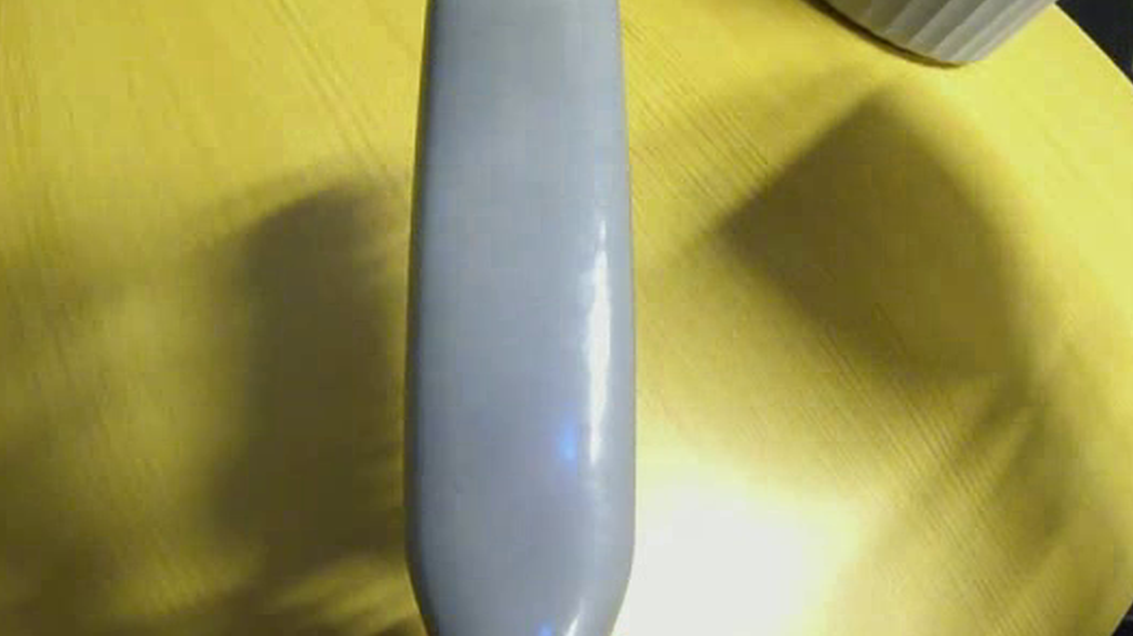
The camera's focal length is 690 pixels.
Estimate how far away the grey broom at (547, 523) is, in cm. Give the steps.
Real span ≈ 3.1 cm
Edges: (409, 523), (632, 523)
Apparent span = 632 - 409 = 223 px
Depth = focal length * real span / apparent span = 690 * 3.1 / 223 = 9.6 cm
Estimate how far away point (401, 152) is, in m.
0.184
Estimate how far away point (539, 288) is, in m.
0.093
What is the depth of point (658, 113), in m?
0.206
